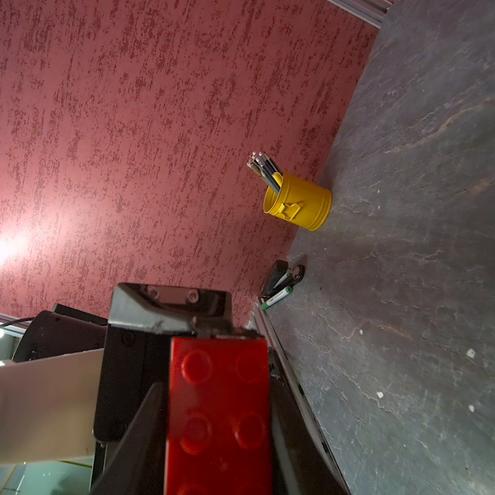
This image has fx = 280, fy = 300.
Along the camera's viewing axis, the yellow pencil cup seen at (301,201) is 0.565 m out.
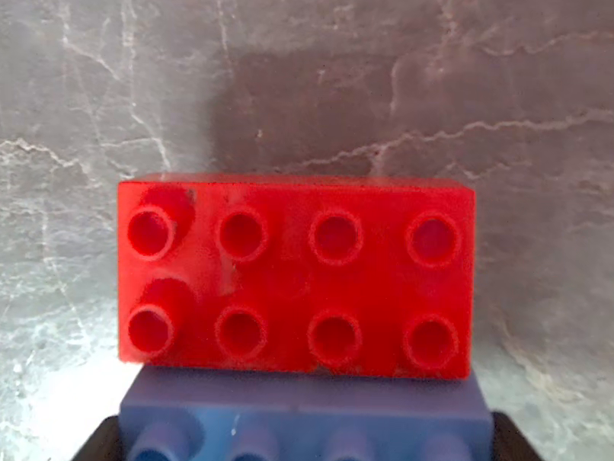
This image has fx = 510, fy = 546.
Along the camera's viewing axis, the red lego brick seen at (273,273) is 0.089 m out.
